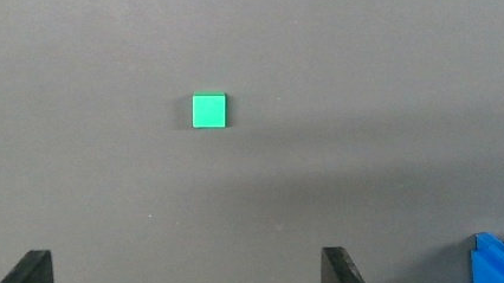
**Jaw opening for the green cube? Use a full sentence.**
The true width of the green cube is 0.036 m.

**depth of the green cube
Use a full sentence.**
Along the camera's viewing axis, the green cube is 0.515 m out.

